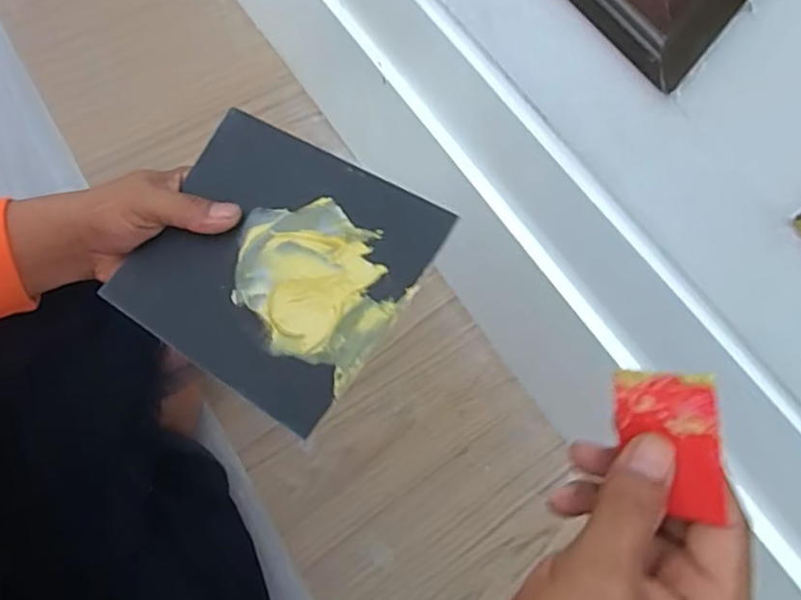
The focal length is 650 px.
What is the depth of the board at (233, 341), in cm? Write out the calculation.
Edges: (345, 159), (201, 368)
Real span ~ 15.4 cm
Span in the image = sqrt((345 - 201)**2 + (368 - 159)**2) = 254 px
Depth = focal length * real span / span in the image = 650 * 15.4 / 254 = 39.4 cm
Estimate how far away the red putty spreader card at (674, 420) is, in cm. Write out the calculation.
Edges: (663, 372), (681, 519)
Real span ~ 6.2 cm
Span in the image = sqrt((681 - 663)**2 + (519 - 372)**2) = 148 px
Depth = focal length * real span / span in the image = 650 * 6.2 / 148 = 27.2 cm
